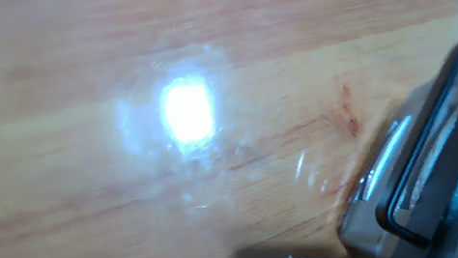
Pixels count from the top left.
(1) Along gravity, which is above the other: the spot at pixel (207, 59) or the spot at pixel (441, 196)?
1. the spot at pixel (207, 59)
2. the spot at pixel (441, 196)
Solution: 2
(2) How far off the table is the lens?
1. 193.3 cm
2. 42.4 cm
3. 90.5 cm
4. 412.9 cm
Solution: 2
